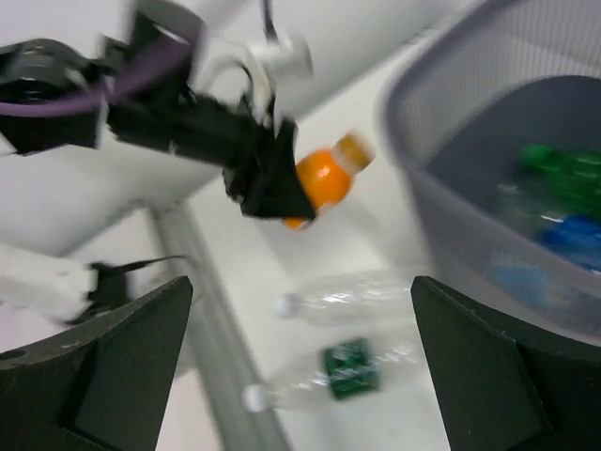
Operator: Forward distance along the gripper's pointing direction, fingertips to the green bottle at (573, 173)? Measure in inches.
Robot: 8.4 in
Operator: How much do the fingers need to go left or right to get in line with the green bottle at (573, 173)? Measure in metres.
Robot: right: 0.286 m
